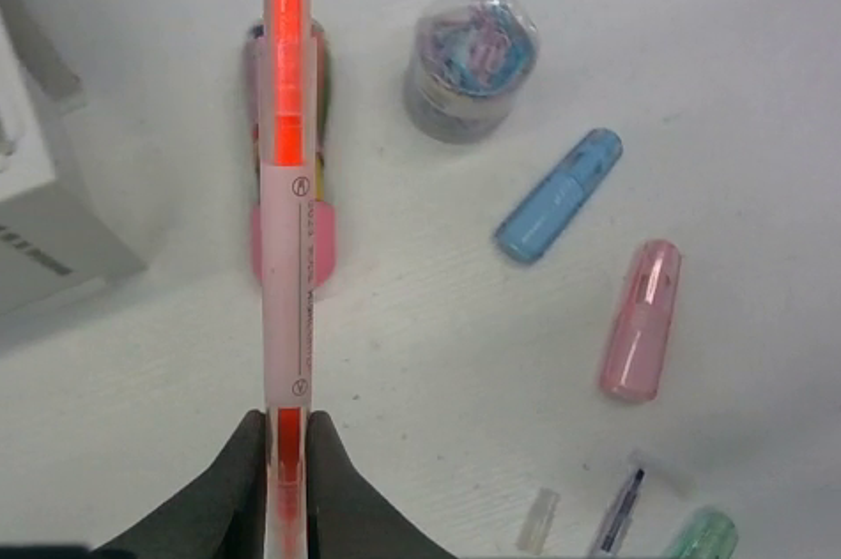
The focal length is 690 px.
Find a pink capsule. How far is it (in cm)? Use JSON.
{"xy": [641, 321], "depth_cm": 34.8}
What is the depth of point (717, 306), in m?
0.360
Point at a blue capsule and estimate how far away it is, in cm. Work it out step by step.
Location: (558, 197)
Edges: (508, 255), (612, 130)
Apparent size = sqrt((612 - 508)^2 + (255 - 130)^2) = 163 px
Real size: about 8.8 cm
Depth = focal length * real size / apparent size = 690 * 8.8 / 163 = 37.3 cm
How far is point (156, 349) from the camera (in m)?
0.362
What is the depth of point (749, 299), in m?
0.360
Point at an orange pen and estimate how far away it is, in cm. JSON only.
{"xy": [291, 271], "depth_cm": 12.6}
